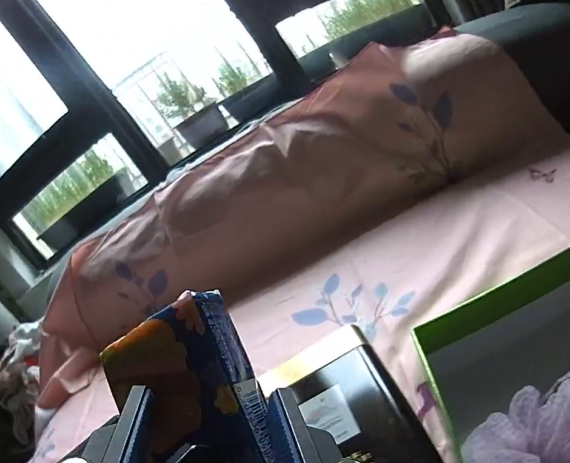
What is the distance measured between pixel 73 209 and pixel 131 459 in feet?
4.831

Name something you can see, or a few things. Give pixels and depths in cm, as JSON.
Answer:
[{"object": "dark tea box", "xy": [342, 402], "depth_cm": 18.8}, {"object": "open green box", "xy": [512, 299], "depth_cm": 26.6}]

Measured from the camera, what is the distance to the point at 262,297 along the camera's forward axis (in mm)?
563

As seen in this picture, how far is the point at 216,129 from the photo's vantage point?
4.379 ft

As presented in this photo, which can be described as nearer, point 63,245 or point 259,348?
point 259,348

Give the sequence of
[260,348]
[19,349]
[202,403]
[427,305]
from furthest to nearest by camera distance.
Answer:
[19,349], [260,348], [427,305], [202,403]

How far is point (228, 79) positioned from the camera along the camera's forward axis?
1.251m

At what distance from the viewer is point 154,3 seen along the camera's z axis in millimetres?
1066

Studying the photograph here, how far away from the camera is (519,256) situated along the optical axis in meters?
0.362

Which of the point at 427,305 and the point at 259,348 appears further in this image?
the point at 259,348

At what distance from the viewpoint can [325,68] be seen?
122.9cm

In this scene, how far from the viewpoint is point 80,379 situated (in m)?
0.604

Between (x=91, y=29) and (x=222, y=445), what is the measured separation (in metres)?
1.380

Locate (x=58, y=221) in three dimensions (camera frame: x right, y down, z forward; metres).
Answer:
(-0.894, -0.071, 1.306)

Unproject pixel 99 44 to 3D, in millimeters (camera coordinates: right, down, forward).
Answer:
(-592, -688, 1077)

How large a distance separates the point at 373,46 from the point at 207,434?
628 millimetres

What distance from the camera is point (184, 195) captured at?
648mm

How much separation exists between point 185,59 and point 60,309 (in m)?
0.945
